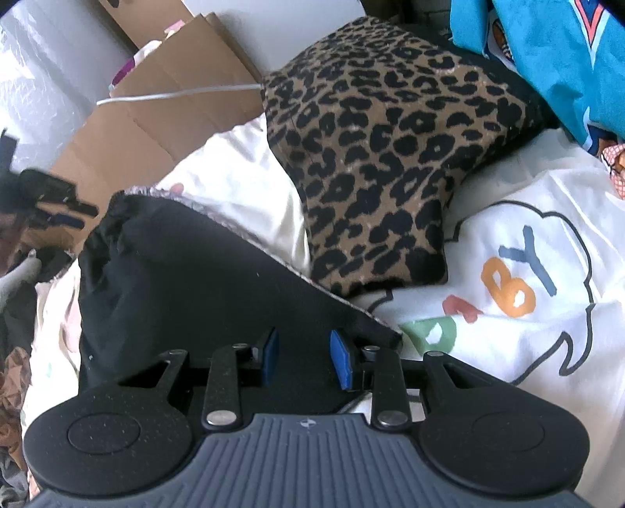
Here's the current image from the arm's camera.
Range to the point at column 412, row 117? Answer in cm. around 19.2 cm
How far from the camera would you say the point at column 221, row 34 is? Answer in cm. around 33.1 cm
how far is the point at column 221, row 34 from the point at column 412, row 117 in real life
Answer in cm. around 35.4 cm
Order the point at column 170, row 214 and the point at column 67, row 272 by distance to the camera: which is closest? the point at column 170, row 214
